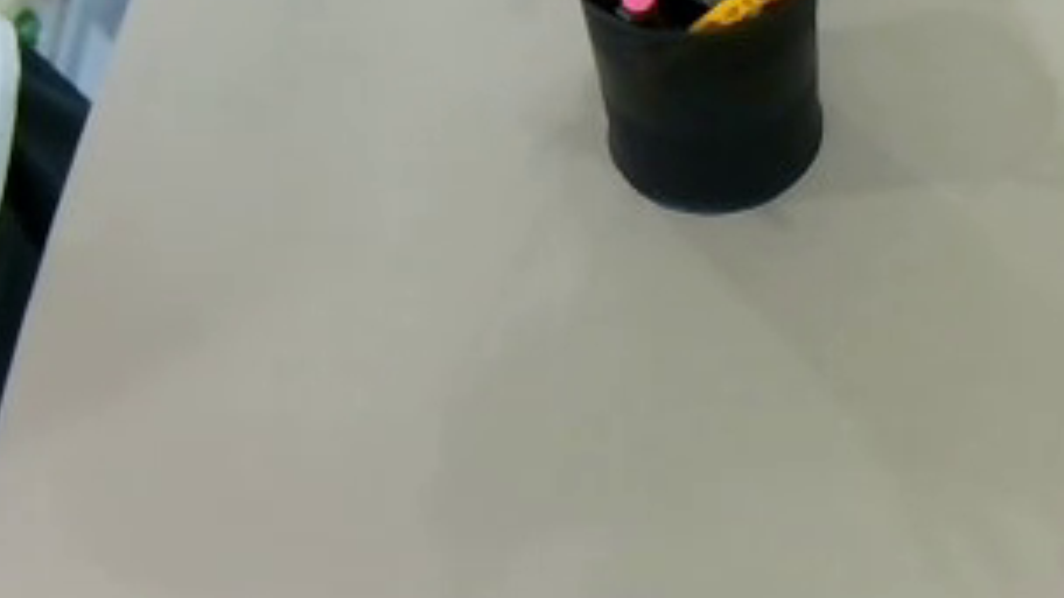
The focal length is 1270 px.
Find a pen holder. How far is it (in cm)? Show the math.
Location: (715, 110)
Endpoints: (589, 34), (813, 34)
Size in pixels = 813 - 589 = 224 px
True size ~ 7.3 cm
Depth = focal length * true size / size in pixels = 1270 * 7.3 / 224 = 41.4 cm
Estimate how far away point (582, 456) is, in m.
0.426
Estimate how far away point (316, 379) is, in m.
0.454
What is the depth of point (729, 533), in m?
0.406
